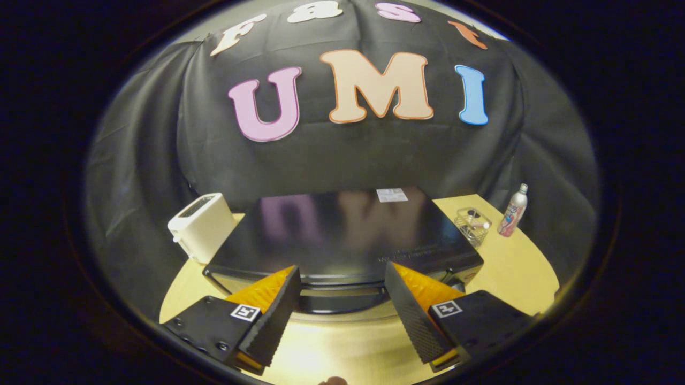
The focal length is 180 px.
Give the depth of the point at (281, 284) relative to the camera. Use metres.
Relative to the camera, the point at (281, 284) sits at a depth of 0.104 metres.
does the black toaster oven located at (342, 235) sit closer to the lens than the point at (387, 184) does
Yes.
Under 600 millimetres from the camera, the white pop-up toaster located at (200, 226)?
Yes.
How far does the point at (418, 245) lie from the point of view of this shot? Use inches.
Looking through the camera, the point at (418, 245) is about 6.8 inches away.
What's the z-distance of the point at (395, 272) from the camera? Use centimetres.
The point at (395, 272) sits 11.9 centimetres from the camera.
